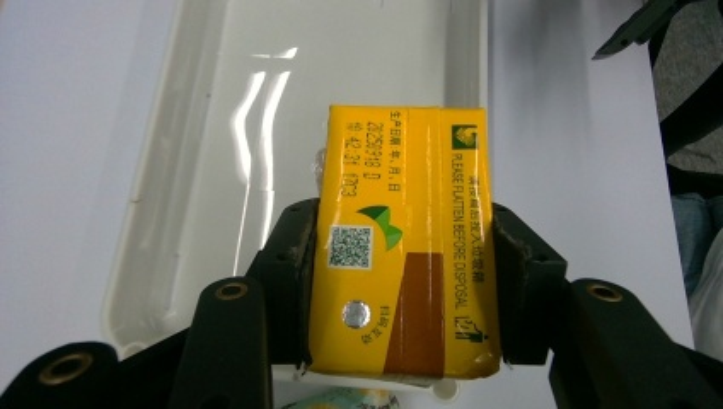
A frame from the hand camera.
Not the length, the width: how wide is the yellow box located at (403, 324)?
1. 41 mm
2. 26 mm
1.
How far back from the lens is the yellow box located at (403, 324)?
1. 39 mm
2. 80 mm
2.
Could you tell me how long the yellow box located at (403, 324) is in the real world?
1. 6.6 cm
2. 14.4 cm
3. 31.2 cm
1.
